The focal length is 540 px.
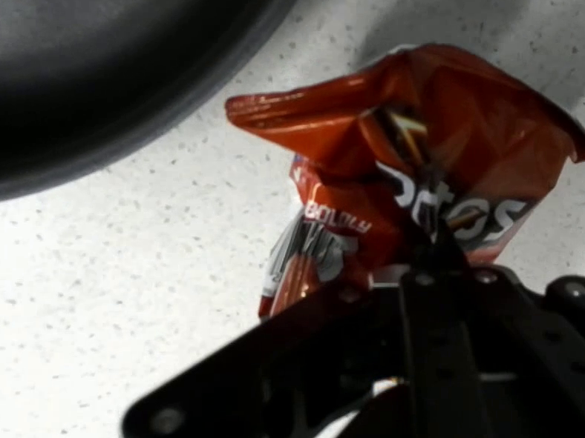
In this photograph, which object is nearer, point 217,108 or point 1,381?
point 217,108

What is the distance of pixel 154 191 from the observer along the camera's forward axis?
229 millimetres

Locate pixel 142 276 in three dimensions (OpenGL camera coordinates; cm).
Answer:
(-6.7, -2.5, -24.9)

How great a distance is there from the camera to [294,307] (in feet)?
0.387

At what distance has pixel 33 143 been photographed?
0.176 meters

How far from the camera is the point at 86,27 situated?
0.623 feet

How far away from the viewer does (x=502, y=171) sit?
0.150 meters

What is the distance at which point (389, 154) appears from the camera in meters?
0.147

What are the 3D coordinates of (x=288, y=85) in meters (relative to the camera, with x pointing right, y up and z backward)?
(-0.001, 0.052, -0.209)

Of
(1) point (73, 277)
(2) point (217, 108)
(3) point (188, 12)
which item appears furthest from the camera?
(1) point (73, 277)

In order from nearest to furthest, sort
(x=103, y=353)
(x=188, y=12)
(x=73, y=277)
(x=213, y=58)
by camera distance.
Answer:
(x=213, y=58), (x=188, y=12), (x=73, y=277), (x=103, y=353)

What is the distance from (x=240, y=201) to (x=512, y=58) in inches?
4.94

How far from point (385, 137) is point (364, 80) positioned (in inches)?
0.65

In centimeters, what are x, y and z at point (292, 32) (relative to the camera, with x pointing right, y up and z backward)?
(0.0, 7.0, -20.0)

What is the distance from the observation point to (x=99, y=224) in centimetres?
23.6

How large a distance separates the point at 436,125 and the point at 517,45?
87mm

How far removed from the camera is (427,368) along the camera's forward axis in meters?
0.087

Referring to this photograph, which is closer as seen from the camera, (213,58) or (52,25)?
(213,58)

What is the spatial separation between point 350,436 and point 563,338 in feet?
0.137

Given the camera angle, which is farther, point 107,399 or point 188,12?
point 107,399

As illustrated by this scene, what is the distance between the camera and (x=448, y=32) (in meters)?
0.202

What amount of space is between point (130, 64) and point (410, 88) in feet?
0.332
